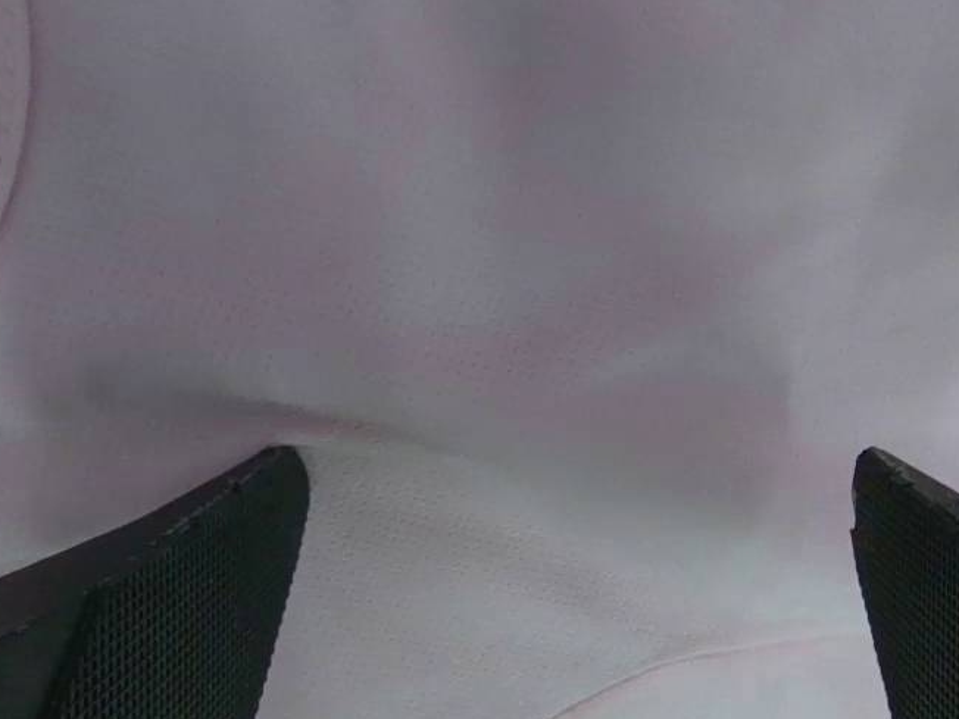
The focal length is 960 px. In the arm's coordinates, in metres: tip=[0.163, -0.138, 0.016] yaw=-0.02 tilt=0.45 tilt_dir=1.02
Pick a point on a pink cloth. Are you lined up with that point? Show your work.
Pink cloth: pixel (575, 206)
Where the gripper would land: (562, 436)
Error right in the picture: about 0.003 m
Error up in the picture: about 0.038 m
Picture right, in the arm's axes = (cos(yaw), sin(yaw)) = (cos(-0.02), sin(-0.02)) = (1.000, -0.020)
Picture up, in the arm's axes = (-sin(yaw), cos(yaw)) = (0.020, 1.000)
Move = error right * picture right + error up * picture up = 0.003 * (1.000, -0.020) + 0.038 * (0.020, 1.000) = (0.004, 0.038) m
Target = tip + move = (0.163, -0.138) + (0.004, 0.038) = (0.167, -0.100) m
Length of the move = sqrt(0.004^2 + 0.038^2) = 0.038 m
Lined up (within 0.02 m)? 0.038 >= 0.02, so no
